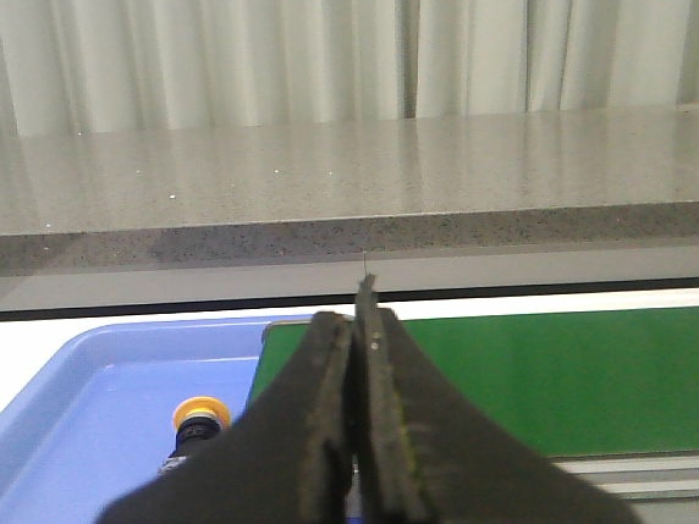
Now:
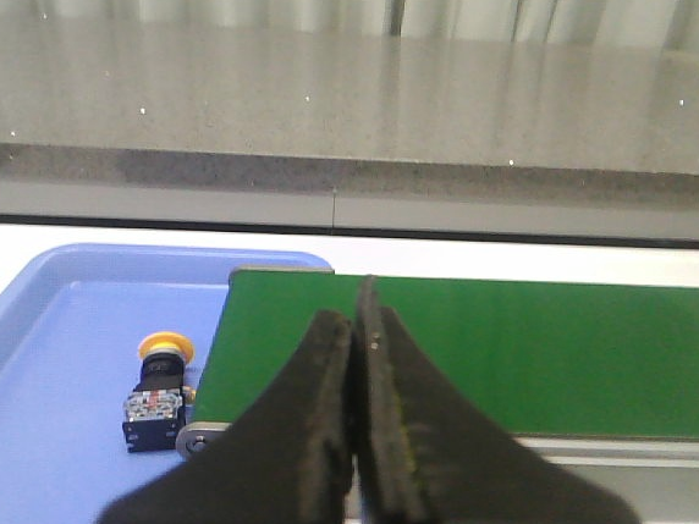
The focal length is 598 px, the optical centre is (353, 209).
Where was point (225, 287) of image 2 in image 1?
[260, 356]
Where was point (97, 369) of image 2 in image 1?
[131, 445]
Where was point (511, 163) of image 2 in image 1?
[540, 206]
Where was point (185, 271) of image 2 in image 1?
[218, 343]
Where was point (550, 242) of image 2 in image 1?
[594, 287]
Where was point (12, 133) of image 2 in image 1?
[47, 225]
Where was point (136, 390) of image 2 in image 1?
[171, 456]
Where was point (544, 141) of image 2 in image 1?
[571, 186]
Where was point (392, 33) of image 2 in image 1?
[408, 116]
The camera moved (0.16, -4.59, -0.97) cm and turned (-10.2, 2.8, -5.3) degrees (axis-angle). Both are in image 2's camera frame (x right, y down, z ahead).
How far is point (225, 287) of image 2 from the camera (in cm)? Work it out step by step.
In image 1: (260, 356)
Lens distortion: small
Corrected for the turn = (260, 356) rotated by (10.2, -2.8, 5.3) degrees = (224, 237)
Shift in y = 237 − 287 = -50 px
Pixels from centre = 237 − 209 = 28 px
Depth = (focal length × move down − pixels from centre × move ahead) / shift = (598 × (-4.59) − 28 × (-0.97)) / (-50) = (-2744.82 − (-27.16)) / (-50) = -2717.66 / (-50) = 54.4 cm
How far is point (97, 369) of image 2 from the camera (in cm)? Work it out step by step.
In image 1: (131, 445)
Lens distortion: small
Corrected for the turn = (131, 445) rotated by (10.2, -2.8, 5.3) degrees = (93, 311)
Shift in y = 311 − 369 = -58 px
Pixels from centre = 311 − 209 = 102 px
Depth = (focal length × move down − pixels from centre × move ahead) / shift = (598 × (-4.59) − 102 × (-0.97)) / (-58) = (-2744.82 − (-98.94)) / (-58) = -2645.88 / (-58) = 45.6 cm
